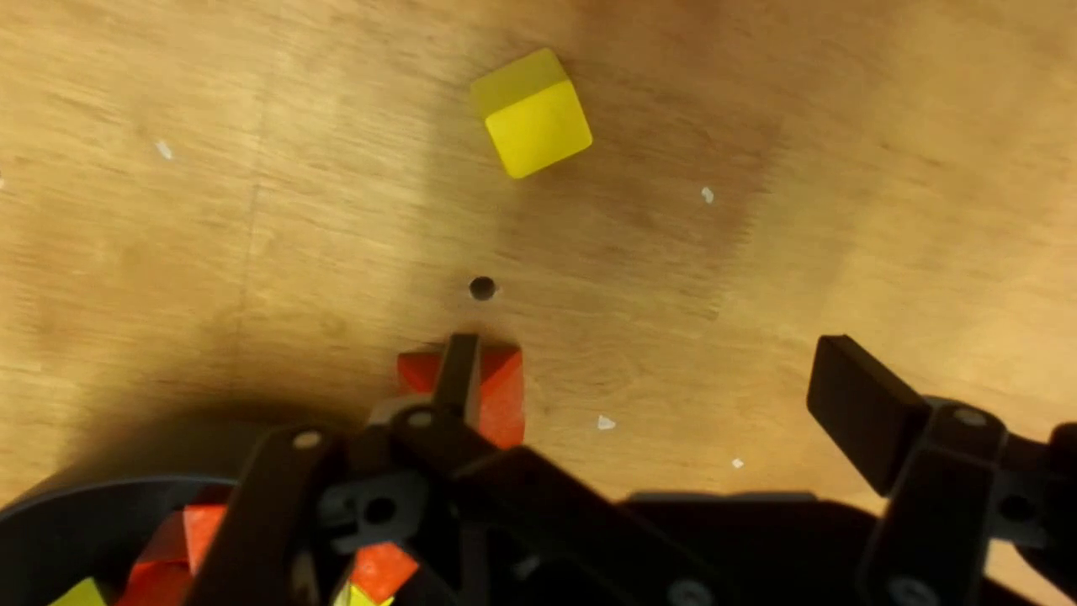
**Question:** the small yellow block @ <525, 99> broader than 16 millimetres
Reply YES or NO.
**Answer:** YES

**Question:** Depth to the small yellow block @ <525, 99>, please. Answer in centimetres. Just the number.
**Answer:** 17.7

